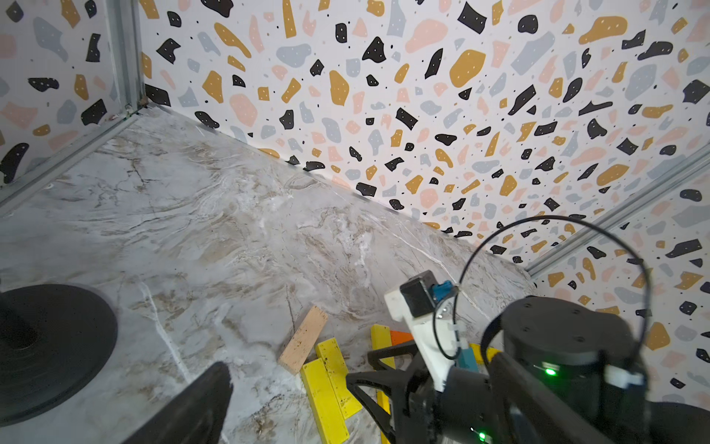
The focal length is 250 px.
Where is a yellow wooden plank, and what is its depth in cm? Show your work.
Location: (314, 373)
Edges: (311, 407), (337, 398)
Span in the image = √((337 − 311)² + (407 − 398)²) = 28 px
Real span ≈ 3.3 cm
Depth = focal length × real span ÷ span in the image = 250 × 3.3 ÷ 28 = 29.5 cm
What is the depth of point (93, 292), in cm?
27.0
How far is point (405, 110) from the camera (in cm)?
53.2
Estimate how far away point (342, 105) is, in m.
0.524
